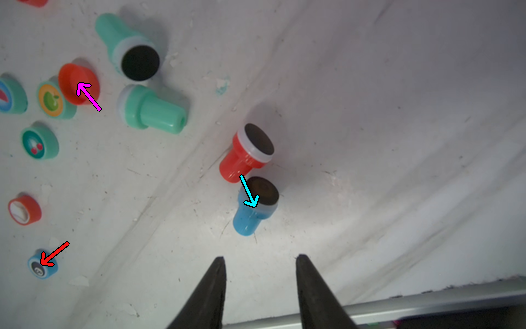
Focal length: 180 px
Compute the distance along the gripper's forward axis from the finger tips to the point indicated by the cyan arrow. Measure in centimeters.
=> approximately 2.5 cm
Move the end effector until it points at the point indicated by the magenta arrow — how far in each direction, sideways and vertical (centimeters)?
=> 13.8 cm to the left and 7.4 cm up
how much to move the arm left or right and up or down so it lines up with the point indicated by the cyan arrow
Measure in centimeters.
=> 0.4 cm to the left and 1.6 cm up
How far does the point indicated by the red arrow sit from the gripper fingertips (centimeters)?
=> approximately 24.4 cm
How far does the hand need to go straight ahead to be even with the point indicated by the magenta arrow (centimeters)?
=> approximately 8.4 cm
